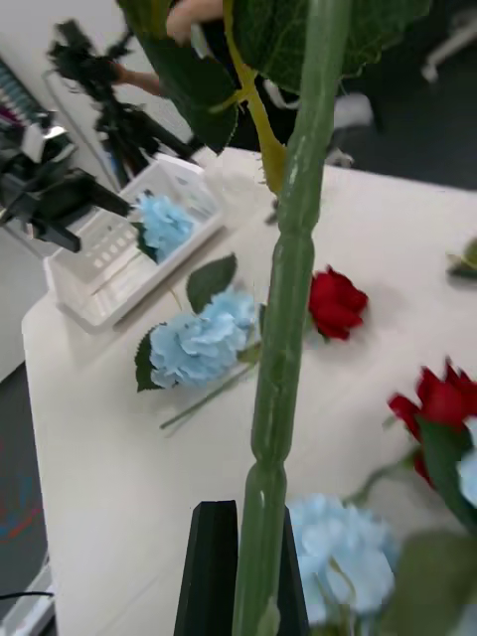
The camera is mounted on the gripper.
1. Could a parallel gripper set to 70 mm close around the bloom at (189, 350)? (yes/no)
no
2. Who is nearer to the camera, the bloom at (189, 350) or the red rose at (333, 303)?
Going with the red rose.
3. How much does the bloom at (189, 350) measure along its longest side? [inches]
6.5 in, roughly.
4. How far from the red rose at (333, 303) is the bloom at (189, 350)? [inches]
7.9 in or so.
